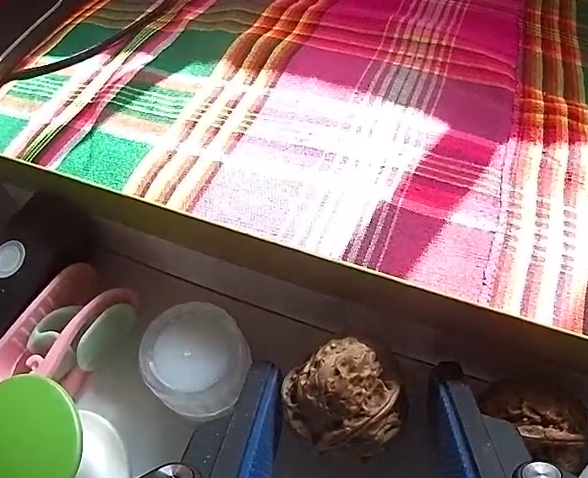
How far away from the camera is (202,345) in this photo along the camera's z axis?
0.122 metres

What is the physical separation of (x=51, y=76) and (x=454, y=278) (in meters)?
0.214

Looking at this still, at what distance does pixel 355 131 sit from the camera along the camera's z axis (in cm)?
18.9

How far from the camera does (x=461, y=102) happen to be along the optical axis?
19.6 centimetres

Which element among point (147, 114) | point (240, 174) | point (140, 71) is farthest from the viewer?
point (140, 71)

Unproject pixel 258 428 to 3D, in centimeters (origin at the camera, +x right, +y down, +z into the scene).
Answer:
(-0.7, 3.6, 9.4)

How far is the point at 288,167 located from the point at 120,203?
66 millimetres

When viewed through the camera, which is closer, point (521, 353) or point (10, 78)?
point (521, 353)

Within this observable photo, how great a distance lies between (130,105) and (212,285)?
4.15 inches

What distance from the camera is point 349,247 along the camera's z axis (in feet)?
0.517

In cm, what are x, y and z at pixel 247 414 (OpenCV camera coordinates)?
(-1.0, 3.4, 9.8)

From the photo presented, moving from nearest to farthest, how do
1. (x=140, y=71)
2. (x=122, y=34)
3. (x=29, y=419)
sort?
(x=29, y=419), (x=140, y=71), (x=122, y=34)

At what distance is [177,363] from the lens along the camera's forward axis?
0.395ft

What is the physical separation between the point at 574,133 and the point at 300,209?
0.369 feet

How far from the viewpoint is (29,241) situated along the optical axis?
0.462ft

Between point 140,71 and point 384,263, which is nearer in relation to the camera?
point 384,263

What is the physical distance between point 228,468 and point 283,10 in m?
0.225

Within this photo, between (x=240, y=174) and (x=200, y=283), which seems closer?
(x=200, y=283)

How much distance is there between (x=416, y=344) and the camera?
0.404 feet

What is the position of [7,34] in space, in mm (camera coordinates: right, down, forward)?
(-166, -116, 248)

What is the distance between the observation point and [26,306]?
13.4cm

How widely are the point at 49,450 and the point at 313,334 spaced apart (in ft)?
0.244

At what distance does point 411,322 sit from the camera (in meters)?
0.117
